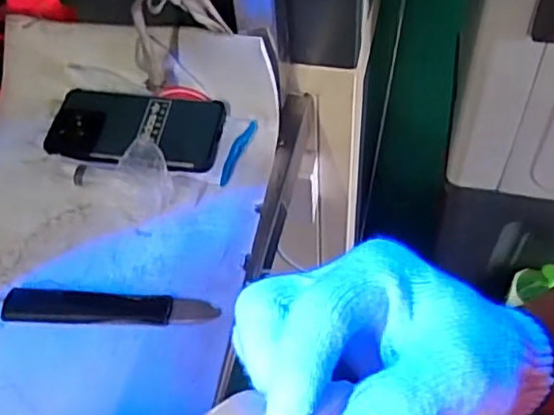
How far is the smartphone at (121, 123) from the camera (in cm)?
60.0
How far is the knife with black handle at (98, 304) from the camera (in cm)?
49.4
